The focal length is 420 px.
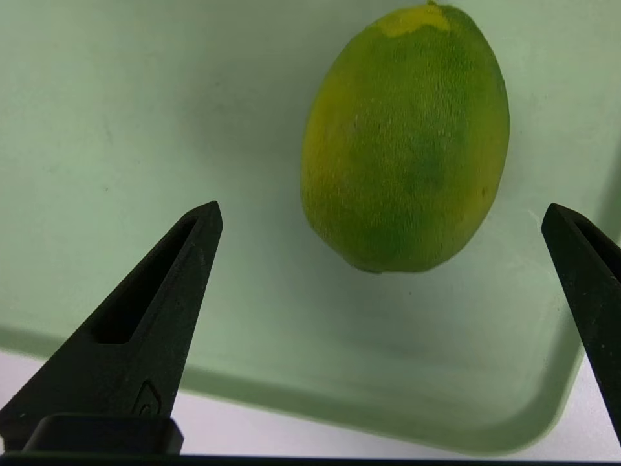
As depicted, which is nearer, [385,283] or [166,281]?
[166,281]

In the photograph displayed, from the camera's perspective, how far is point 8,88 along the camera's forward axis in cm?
20.1

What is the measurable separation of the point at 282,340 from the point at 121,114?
0.419 ft

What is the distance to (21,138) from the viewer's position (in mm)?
208

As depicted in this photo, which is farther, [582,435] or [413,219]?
[582,435]

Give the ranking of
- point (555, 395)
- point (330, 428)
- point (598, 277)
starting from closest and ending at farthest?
point (598, 277)
point (555, 395)
point (330, 428)

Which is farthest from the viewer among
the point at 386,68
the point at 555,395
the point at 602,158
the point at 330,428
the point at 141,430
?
the point at 330,428

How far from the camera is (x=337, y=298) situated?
0.196m

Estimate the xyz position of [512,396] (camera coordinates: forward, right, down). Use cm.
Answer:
(19.1, 9.6, 7.8)

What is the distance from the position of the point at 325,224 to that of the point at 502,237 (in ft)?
0.284

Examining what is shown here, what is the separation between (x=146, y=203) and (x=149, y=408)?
0.142 m

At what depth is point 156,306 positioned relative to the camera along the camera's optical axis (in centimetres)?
8.2

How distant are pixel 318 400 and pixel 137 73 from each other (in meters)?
0.175

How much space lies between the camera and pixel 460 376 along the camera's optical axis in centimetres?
19.4

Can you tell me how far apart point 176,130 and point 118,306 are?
0.403 feet

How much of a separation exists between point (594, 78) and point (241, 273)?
0.167 meters

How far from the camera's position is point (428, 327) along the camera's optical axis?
0.190 m

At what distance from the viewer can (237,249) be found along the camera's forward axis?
200 mm

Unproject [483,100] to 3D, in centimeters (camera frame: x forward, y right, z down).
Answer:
(10.8, 4.6, -3.5)

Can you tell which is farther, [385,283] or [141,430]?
[385,283]

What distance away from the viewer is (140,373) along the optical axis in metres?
0.074

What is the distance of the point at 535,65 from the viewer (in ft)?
0.490

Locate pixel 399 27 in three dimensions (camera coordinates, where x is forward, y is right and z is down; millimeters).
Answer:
(111, 24, -55)
